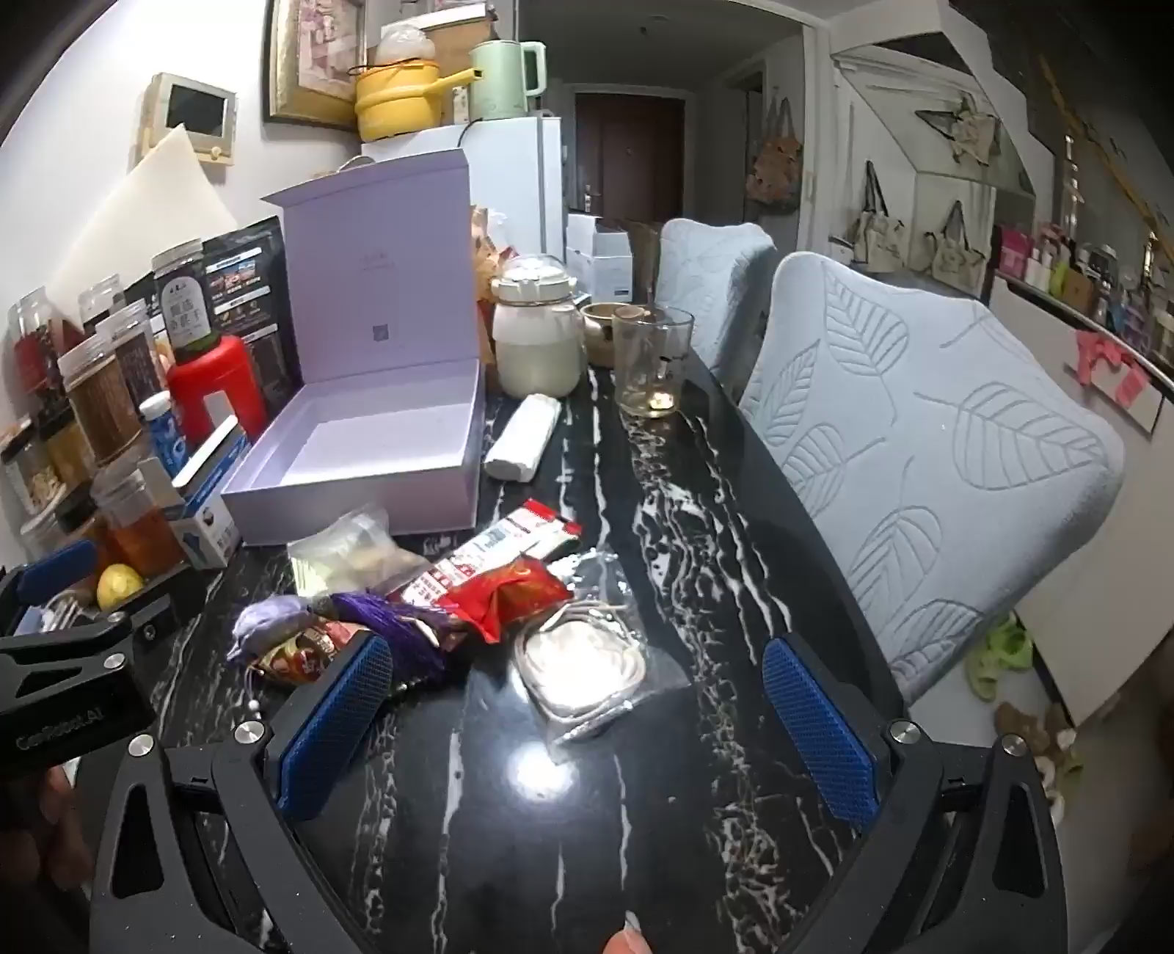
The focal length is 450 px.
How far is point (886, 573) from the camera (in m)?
0.300
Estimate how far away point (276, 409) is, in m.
0.462
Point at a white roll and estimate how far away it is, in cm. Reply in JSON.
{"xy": [523, 437], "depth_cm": 41.5}
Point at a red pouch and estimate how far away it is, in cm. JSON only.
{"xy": [514, 591], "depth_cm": 25.3}
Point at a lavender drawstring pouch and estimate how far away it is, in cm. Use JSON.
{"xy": [268, 617], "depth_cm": 20.2}
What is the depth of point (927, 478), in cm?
28.1
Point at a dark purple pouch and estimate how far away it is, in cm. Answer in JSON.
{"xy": [389, 621], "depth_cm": 22.5}
